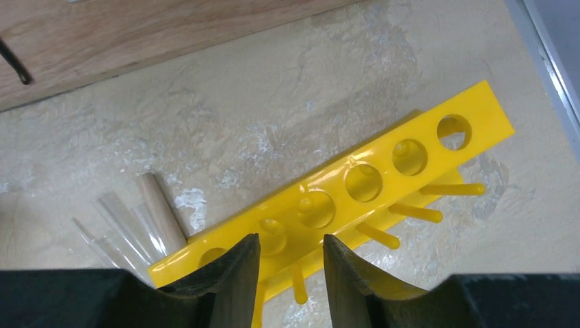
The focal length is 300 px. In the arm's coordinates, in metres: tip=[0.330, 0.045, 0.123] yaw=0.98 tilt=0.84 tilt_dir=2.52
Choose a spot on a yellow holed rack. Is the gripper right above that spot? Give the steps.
Yellow holed rack: pixel (375, 186)
Going straight down, the gripper lands at: (290, 238)
Offset right in the image ≈ 0.049 m
Offset up in the image ≈ 0.027 m
Image right, in the arm's axes = (cos(yaw), sin(yaw)) = (cos(0.98), sin(0.98)) = (0.557, 0.830)
Image up, in the arm's axes = (-sin(yaw), cos(yaw)) = (-0.830, 0.557)
Move = offset right × image right + offset up × image up = 0.049 × (0.557, 0.830) + 0.027 × (-0.830, 0.557) = (0.005, 0.056) m
New position = tip + move = (0.330, 0.045) + (0.005, 0.056) = (0.335, 0.101) m
Length of the move = √(0.005² + 0.056²) = 0.056 m
Lined up (within 0.02 m)? 0.056 ≥ 0.02, so no
